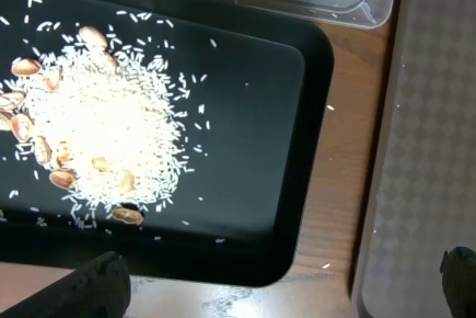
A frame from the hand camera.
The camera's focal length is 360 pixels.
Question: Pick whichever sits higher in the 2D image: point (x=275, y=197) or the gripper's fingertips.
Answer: Point (x=275, y=197) is higher in the 2D image.

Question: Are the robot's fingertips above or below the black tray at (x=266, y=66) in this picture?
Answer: In the picture, the robot's fingertips are below the black tray at (x=266, y=66).

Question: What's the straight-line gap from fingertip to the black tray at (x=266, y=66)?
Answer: Distance from the claw tips to the black tray at (x=266, y=66) is estimated at 202mm.

